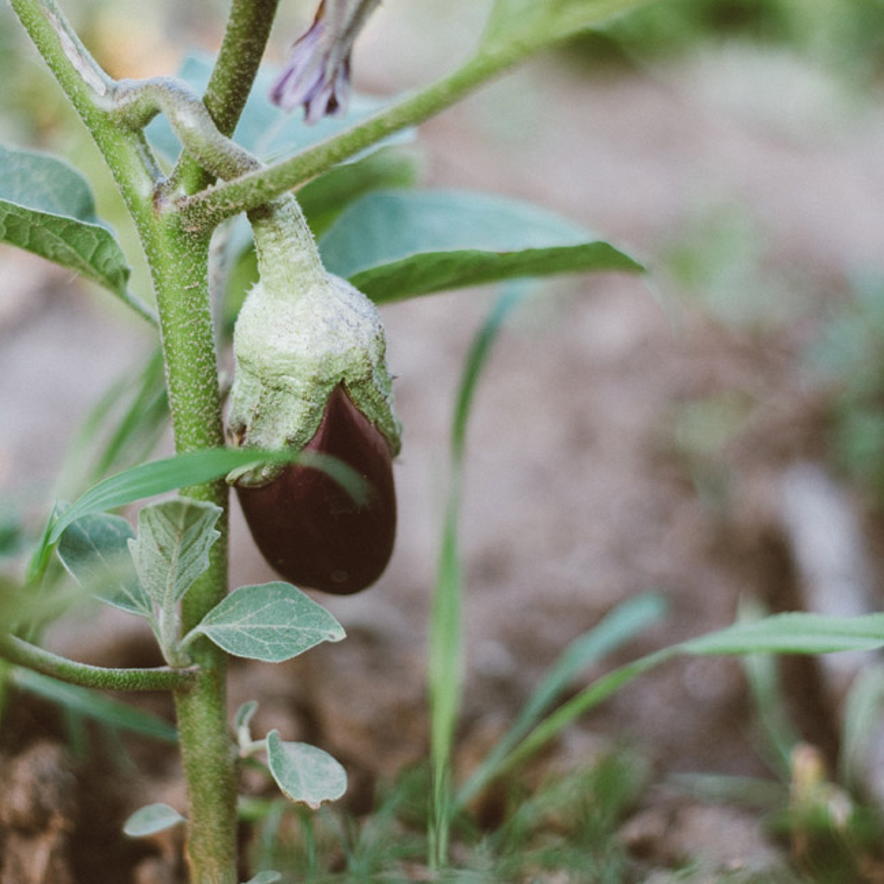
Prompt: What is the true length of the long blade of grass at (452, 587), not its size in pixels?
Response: 173 millimetres.

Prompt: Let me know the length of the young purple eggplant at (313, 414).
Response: 86 millimetres.

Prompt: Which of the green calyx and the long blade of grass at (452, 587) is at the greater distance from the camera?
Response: The long blade of grass.

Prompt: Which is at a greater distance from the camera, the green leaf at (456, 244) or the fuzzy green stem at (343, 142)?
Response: The green leaf.

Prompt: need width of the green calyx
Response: 32 millimetres.

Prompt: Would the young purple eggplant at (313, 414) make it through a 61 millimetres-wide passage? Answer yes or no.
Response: Yes.

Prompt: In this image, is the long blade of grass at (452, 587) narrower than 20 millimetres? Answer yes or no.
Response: Yes.

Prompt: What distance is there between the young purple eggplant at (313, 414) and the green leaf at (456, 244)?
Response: 110 millimetres.

